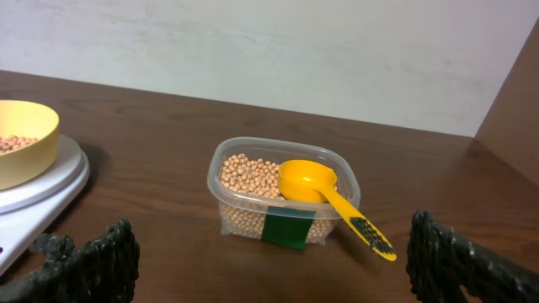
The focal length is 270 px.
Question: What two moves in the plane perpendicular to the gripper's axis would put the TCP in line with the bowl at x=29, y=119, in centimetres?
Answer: 27.2 centimetres left; 2.5 centimetres down.

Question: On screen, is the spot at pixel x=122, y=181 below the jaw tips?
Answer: No.

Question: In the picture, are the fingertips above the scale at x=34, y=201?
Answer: No.

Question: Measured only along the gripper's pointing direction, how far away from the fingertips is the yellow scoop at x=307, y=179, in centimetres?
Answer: 19.6 centimetres.

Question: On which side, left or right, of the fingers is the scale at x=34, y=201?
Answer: Left.

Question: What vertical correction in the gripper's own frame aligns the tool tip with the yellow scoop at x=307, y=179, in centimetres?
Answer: 8.8 centimetres down.

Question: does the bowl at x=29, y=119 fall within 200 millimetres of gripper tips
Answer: No.

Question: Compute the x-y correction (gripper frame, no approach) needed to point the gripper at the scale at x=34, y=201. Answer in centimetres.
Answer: 22.6 centimetres left; 8.3 centimetres down.

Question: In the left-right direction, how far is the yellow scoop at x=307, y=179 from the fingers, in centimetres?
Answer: 4.5 centimetres right.

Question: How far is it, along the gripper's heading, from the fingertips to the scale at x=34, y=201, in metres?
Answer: 0.144 metres.

